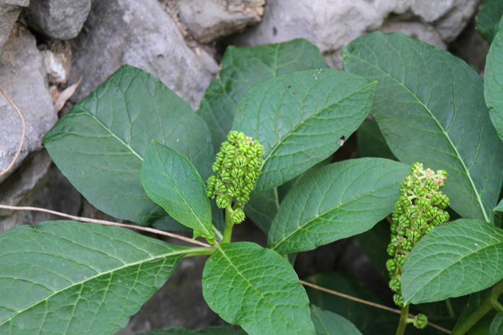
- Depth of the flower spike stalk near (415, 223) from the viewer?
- 44.6 centimeters
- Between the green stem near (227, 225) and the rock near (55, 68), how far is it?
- 21.5 centimeters
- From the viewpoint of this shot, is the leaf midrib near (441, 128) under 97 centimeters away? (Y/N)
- Y
